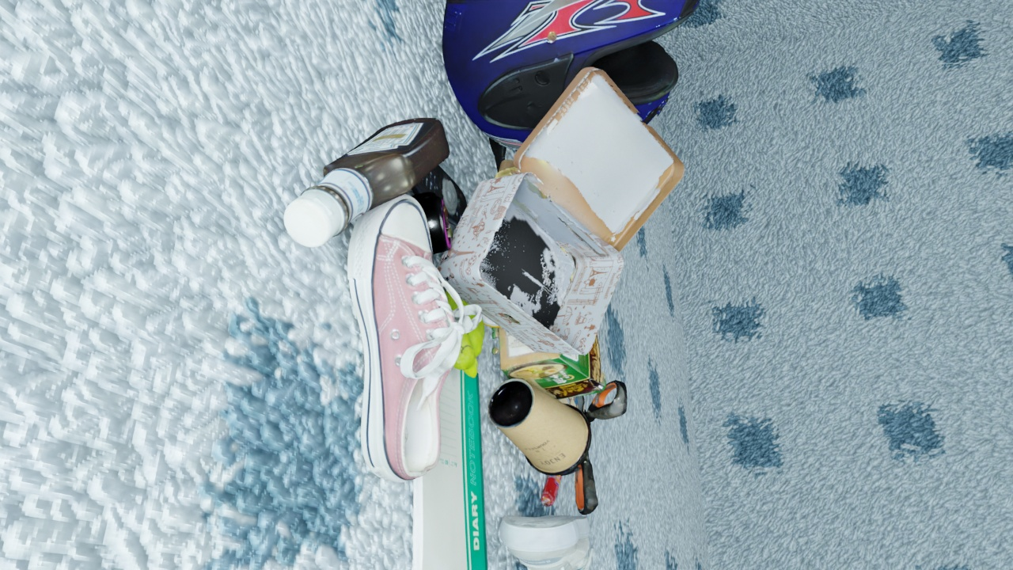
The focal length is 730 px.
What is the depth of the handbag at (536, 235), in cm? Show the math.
Opposite edges: (531, 173), (531, 315)
Physical size ≈ 18.2 cm
Size in pixels = 315 - 173 = 142 px
Distance from the camera = focal length · physical size / size in pixels = 730 · 18.2 / 142 = 93.6 cm
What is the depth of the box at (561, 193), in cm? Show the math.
Opposite edges: (621, 91), (497, 326)
Physical size ≈ 28.1 cm
Size in pixels = √((621 - 497)² + (326 - 91)²) = 266 px
Distance from the camera = focal length · physical size / size in pixels = 730 · 28.1 / 266 = 77.1 cm
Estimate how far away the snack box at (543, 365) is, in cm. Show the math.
Opposite edges: (499, 361), (601, 369)
Physical size ≈ 12.7 cm
Size in pixels = √((601 - 499)² + (369 - 361)²) = 102 px
Distance from the camera = focal length · physical size / size in pixels = 730 · 12.7 / 102 = 90.9 cm
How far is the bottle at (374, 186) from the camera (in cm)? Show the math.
Opposite edges: (287, 233), (442, 127)
Physical size ≈ 14.9 cm
Size in pixels = √((442 - 287)² + (233 - 127)²) = 188 px
Distance from the camera = focal length · physical size / size in pixels = 730 · 14.9 / 188 = 57.9 cm
